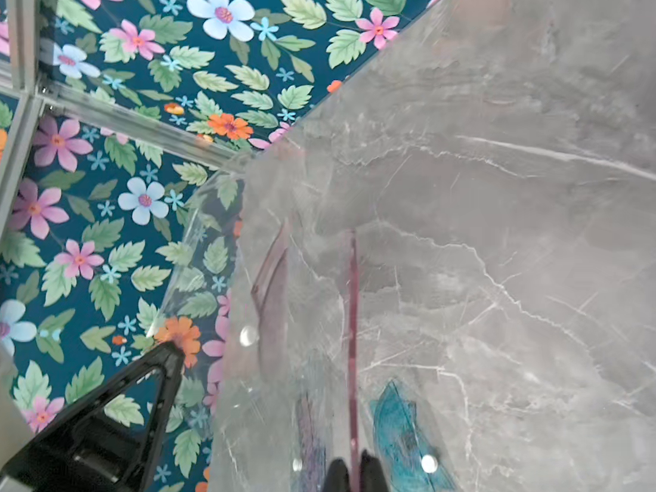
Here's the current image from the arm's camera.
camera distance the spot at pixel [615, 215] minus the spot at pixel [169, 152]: -60.7 centimetres.
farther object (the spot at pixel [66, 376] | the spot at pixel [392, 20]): The spot at pixel [66, 376].
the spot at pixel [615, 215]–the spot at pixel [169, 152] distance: 82.1 centimetres.
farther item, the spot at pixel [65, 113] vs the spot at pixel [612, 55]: The spot at pixel [65, 113].
